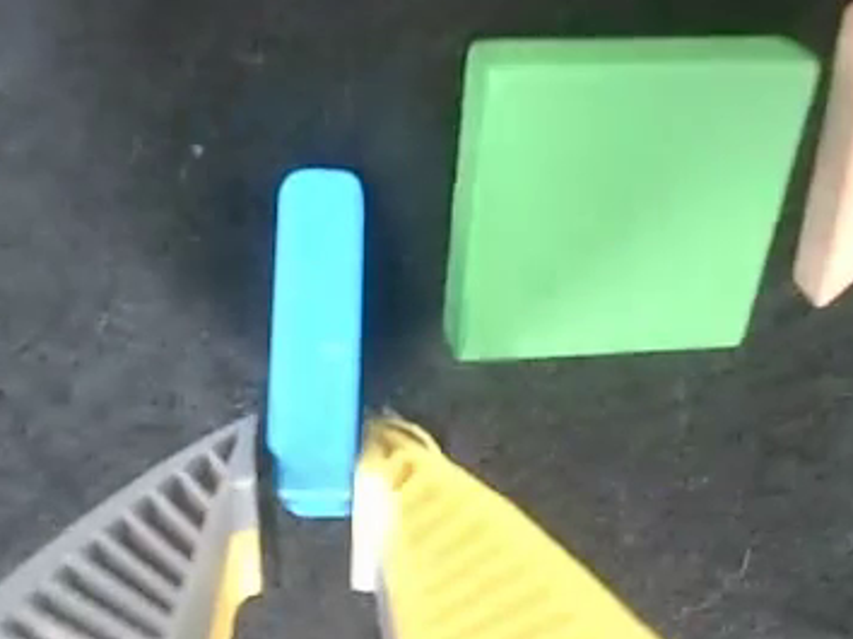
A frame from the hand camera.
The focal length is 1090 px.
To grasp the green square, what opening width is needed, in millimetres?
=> Approximately 36 mm
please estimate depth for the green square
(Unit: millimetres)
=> Approximately 116 mm
